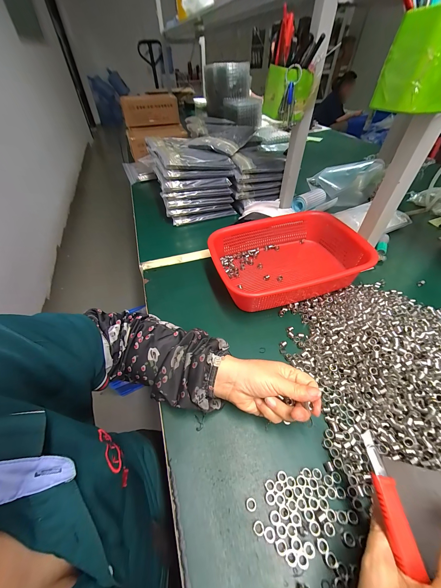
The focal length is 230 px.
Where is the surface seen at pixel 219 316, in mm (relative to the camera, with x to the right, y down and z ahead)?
(-1, 41, 413)

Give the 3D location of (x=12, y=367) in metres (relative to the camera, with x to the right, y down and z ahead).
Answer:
(-0.170, 0.060, 0.185)

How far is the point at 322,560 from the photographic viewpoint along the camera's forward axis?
216mm

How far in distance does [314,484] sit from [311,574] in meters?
0.067

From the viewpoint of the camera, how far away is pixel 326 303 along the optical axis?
41.3 centimetres

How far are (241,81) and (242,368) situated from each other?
2.223 m

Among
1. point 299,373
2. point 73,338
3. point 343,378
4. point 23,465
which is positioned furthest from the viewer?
point 343,378

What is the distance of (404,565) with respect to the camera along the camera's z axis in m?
0.173

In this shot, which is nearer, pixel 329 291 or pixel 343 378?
pixel 343 378

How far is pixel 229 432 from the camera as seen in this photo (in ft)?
0.948

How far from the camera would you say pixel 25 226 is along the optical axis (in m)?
1.513

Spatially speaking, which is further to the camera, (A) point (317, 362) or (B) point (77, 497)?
(A) point (317, 362)

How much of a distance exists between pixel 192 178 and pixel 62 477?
2.034 feet

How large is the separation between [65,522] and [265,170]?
728mm

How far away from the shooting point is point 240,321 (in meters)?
0.407

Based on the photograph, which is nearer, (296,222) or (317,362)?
(317,362)

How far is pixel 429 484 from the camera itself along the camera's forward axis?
0.715 ft

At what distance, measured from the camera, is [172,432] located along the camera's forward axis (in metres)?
0.288

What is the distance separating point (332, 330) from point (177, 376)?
25.2cm

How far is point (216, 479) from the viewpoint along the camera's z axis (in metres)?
0.257

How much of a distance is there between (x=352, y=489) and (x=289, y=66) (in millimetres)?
680

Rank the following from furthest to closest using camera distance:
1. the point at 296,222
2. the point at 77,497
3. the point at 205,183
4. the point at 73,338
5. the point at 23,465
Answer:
1. the point at 205,183
2. the point at 296,222
3. the point at 73,338
4. the point at 77,497
5. the point at 23,465

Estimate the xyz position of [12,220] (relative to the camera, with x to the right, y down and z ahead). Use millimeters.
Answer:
(-1328, -467, 1445)
